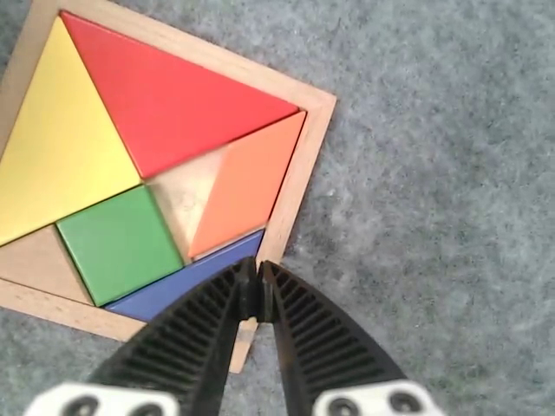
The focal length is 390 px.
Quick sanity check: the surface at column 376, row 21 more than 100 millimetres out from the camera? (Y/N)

Y

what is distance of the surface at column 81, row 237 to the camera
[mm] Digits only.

147

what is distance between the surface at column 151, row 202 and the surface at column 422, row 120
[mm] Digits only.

123

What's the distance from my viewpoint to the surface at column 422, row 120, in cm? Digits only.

17.8

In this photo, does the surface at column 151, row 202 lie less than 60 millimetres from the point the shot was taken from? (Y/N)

N

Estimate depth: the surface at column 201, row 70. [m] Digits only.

0.154

